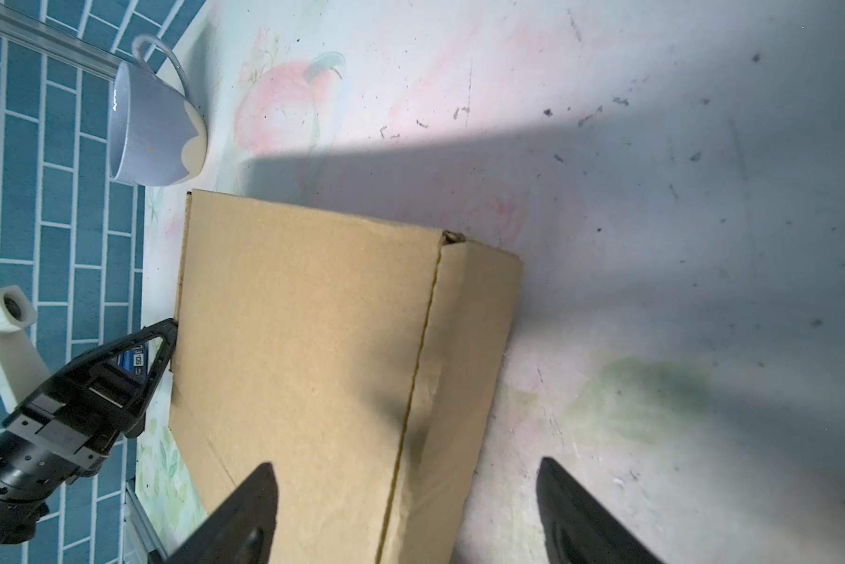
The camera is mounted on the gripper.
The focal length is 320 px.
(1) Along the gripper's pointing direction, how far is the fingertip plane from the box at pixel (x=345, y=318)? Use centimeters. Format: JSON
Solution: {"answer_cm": 4.7}
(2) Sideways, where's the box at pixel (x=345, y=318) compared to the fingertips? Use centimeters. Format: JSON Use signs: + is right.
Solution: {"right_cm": -2.2}
